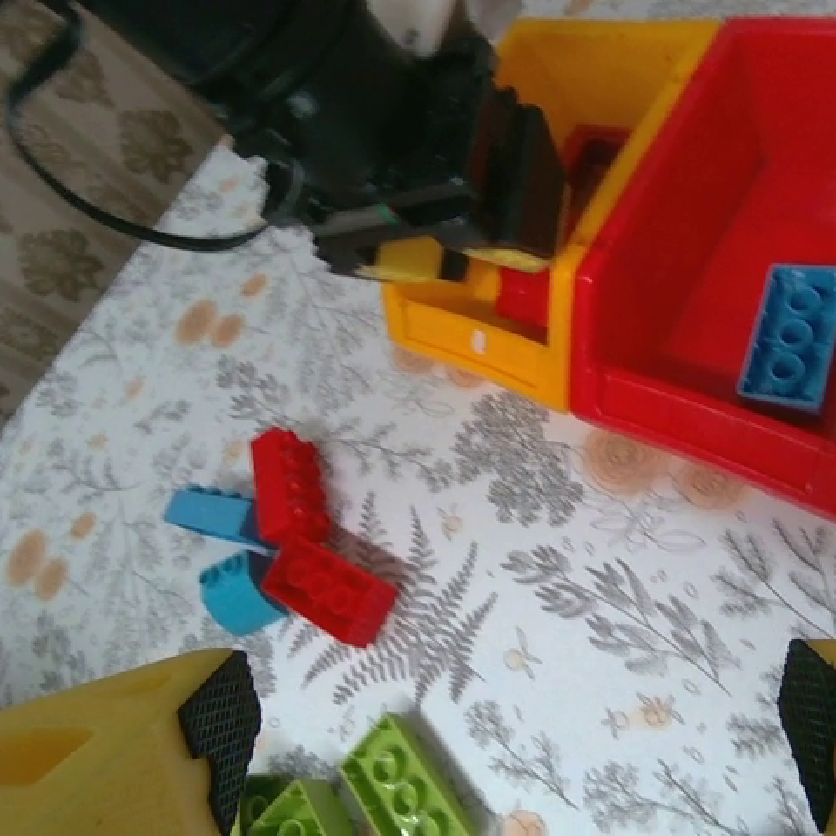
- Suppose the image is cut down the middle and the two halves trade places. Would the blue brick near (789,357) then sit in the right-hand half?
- no
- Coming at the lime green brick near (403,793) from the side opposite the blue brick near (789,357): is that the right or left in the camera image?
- left
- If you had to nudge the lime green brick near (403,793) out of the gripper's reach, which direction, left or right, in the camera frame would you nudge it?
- left
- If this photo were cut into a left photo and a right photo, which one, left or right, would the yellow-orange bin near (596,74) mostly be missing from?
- left
